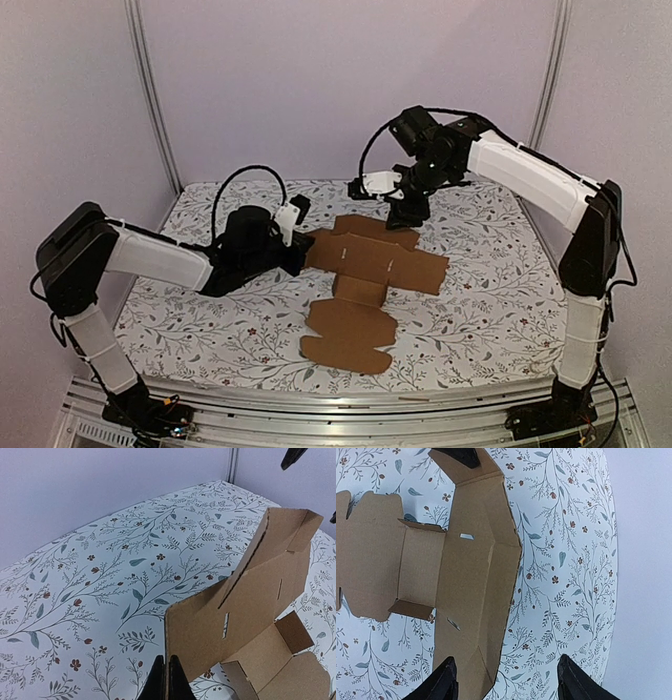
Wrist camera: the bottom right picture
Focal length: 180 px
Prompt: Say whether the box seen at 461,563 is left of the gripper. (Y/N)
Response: Y.

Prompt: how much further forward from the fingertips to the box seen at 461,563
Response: 116 mm.

